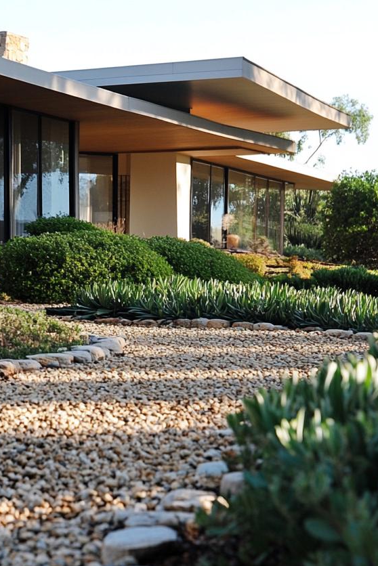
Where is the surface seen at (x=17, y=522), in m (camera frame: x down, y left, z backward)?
(0.93, 0.67, -3.07)

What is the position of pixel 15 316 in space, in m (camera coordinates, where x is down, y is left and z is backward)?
(0.33, 1.72, -7.91)

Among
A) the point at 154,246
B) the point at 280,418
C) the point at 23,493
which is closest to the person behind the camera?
the point at 280,418

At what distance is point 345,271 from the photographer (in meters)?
13.9

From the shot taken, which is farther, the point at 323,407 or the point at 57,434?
the point at 57,434

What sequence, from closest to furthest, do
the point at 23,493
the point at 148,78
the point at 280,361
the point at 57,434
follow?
1. the point at 23,493
2. the point at 57,434
3. the point at 280,361
4. the point at 148,78

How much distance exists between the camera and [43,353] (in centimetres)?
668

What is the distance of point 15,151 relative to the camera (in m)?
15.0

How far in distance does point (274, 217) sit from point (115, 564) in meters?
28.1

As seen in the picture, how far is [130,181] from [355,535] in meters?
20.6

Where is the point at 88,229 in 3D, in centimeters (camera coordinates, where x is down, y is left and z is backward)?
(-86, 162, -1298)

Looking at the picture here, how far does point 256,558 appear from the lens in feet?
7.69

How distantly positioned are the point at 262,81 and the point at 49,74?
15.6ft

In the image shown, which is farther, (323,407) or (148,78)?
(148,78)

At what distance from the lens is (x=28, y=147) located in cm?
1536

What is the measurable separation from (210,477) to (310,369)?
9.51 ft

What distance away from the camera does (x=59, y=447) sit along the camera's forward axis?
4021 mm

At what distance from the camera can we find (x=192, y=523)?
2.83 metres

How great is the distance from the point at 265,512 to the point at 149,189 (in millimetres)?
19767

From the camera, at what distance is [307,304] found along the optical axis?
9503 millimetres

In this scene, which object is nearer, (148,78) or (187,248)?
(187,248)

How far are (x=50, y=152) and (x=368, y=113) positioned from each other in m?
42.2

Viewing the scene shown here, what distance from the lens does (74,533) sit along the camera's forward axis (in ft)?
9.61
